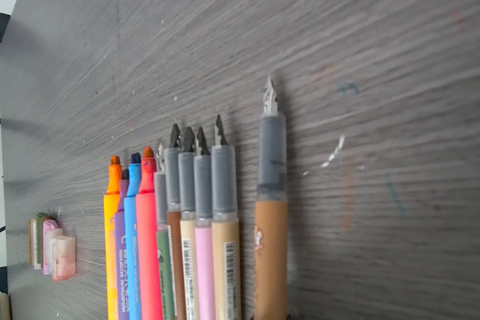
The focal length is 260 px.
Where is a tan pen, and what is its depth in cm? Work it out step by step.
Pixel: (271, 206)
Edges: (254, 245), (286, 245)
Span in the image = 286 - 254 = 32 px
True span: about 1.1 cm
Depth = focal length * true span / span in the image = 260 * 1.1 / 32 = 8.9 cm
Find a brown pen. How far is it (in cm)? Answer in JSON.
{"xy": [171, 151], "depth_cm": 13.3}
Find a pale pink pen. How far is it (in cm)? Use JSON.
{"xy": [202, 161], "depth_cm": 11.8}
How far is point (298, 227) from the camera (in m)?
0.097
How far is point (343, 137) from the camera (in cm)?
8.6
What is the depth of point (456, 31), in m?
0.067
